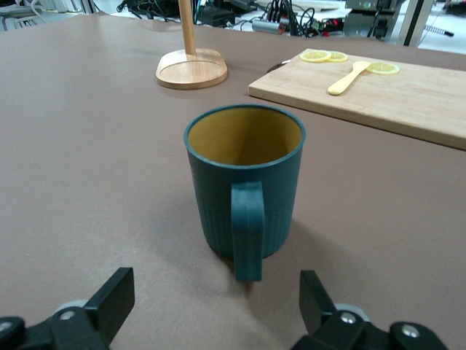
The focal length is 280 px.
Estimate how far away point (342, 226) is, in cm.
24.8
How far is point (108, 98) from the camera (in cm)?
48.2
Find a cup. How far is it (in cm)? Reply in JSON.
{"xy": [244, 186], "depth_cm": 16.3}
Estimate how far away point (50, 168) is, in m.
0.33
